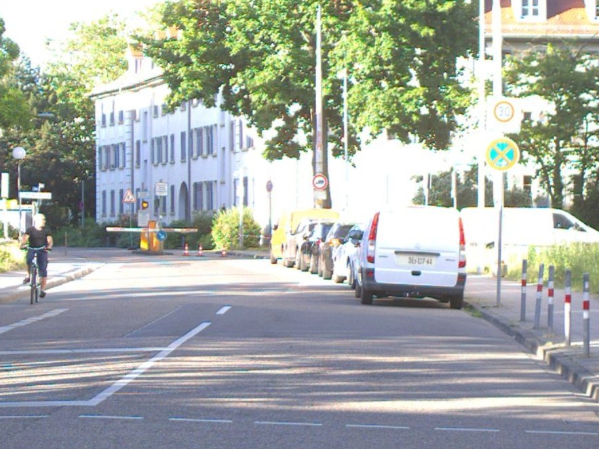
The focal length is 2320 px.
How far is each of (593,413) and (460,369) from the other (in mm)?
5147

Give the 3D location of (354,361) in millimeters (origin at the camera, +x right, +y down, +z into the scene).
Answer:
(617, 1523, 26026)

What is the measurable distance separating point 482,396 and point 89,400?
3838 millimetres

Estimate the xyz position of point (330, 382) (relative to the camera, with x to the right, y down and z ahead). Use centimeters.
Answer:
(30, 154, 2281)

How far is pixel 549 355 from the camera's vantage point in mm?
28394

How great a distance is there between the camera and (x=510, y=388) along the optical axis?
74.2 feet

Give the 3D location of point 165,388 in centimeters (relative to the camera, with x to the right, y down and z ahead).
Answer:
(-123, 150, 2128)

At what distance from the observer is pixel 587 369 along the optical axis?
25.4 m

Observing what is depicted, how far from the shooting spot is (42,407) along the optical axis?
19.5m

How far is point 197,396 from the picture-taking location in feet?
67.8

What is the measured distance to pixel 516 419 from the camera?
19.4 meters

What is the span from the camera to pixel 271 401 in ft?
67.3

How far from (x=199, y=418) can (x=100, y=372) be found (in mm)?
5609

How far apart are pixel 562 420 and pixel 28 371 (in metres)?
6.93

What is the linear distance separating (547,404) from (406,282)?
2059 cm

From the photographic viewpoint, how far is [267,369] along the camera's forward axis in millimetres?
24520

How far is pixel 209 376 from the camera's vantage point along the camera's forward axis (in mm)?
23232

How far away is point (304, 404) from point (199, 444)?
12.7ft
